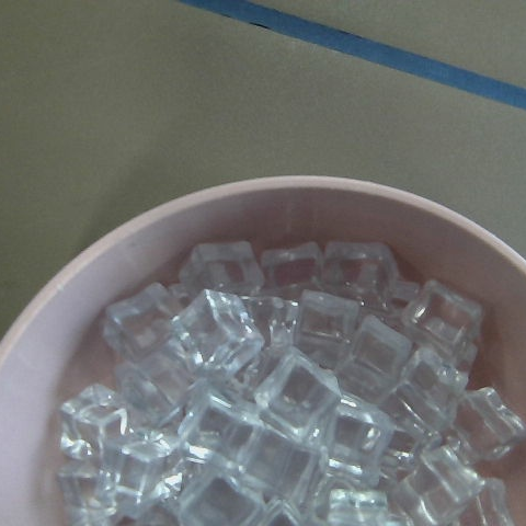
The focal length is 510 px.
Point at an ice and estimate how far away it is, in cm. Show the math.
Pixel: (326, 322)
Endpoints: (315, 361), (332, 295)
Size in the image = √((332 - 315)² + (361 - 295)²) = 68 px
Physical size ≈ 2.6 cm
Distance = focal length · physical size / size in the image = 510 · 2.6 / 68 = 19.5 cm
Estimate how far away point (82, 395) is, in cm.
18.8
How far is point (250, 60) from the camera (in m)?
0.243
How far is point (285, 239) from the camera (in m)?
0.195
